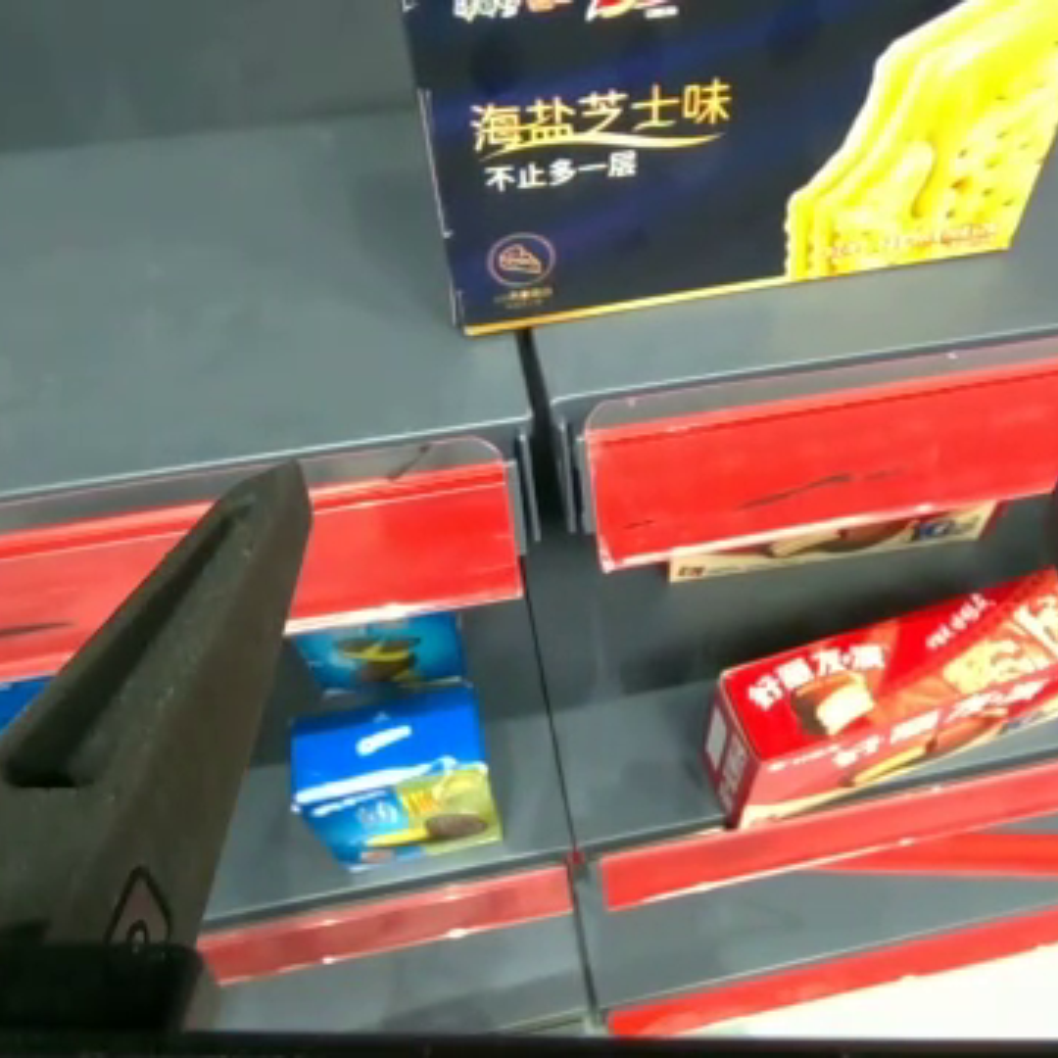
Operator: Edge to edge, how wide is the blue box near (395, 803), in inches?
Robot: 3.8 inches
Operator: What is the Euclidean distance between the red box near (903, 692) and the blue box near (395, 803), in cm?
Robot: 27.9 centimetres
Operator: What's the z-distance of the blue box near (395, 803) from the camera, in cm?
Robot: 49.9 centimetres
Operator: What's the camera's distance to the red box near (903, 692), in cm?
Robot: 52.4 centimetres
